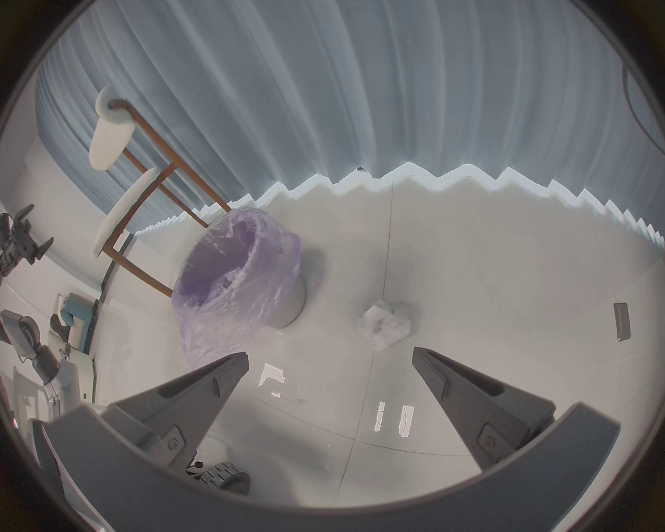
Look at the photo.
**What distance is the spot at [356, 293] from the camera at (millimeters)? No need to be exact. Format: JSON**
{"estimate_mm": 442}

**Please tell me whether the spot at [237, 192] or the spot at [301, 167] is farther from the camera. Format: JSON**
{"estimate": "spot at [237, 192]"}

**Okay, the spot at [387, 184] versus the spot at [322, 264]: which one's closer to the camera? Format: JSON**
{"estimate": "spot at [322, 264]"}

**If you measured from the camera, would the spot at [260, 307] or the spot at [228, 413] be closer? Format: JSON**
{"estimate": "spot at [260, 307]"}

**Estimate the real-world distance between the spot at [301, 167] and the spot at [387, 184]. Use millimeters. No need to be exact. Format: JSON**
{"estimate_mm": 358}

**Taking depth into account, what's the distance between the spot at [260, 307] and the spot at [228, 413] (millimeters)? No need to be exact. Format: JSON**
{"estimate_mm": 387}

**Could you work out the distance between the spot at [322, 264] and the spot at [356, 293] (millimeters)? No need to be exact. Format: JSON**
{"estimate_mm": 139}

